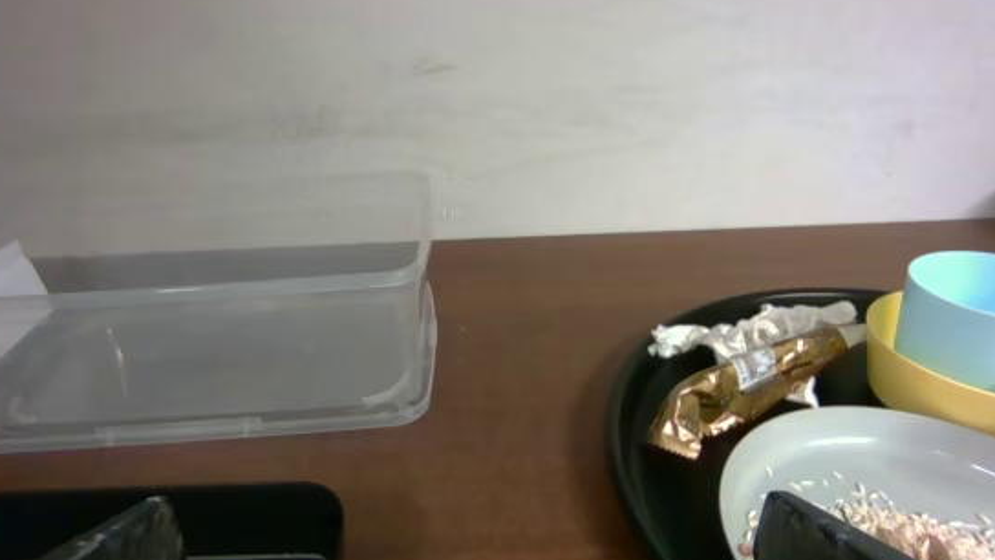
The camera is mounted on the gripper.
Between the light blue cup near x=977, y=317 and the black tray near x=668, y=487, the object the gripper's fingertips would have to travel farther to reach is the light blue cup.
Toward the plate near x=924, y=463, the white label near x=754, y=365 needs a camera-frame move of 2.8 inches right, 1.9 inches down and 1.6 inches back.
